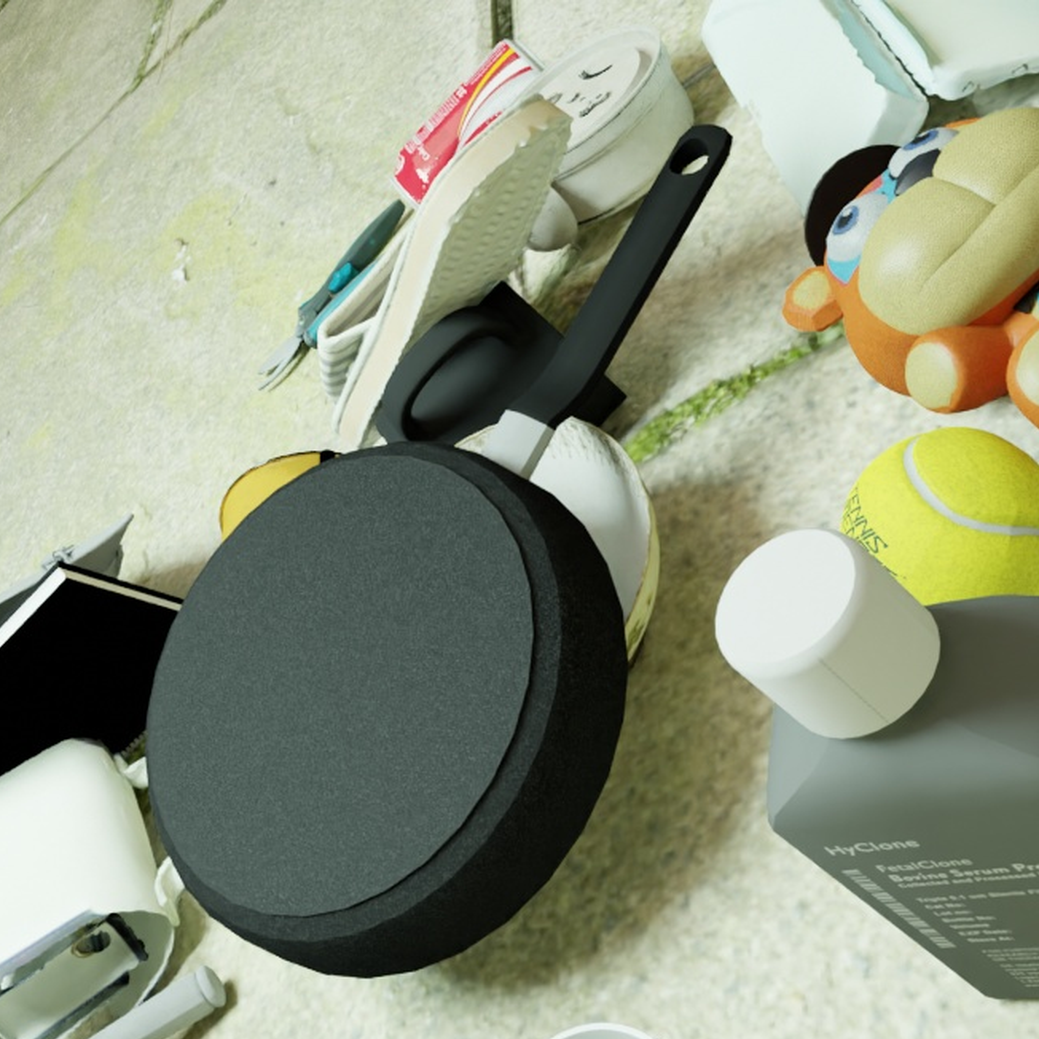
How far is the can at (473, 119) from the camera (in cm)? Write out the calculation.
Edges: (526, 52), (397, 190)
Real size ≈ 10.9 cm
Apparent size = √((526 - 397)² + (190 - 52)²) = 189 px
Focal length ≈ 1460 px
Distance = focal length × real size / apparent size = 1460 × 10.9 / 189 = 84.2 cm
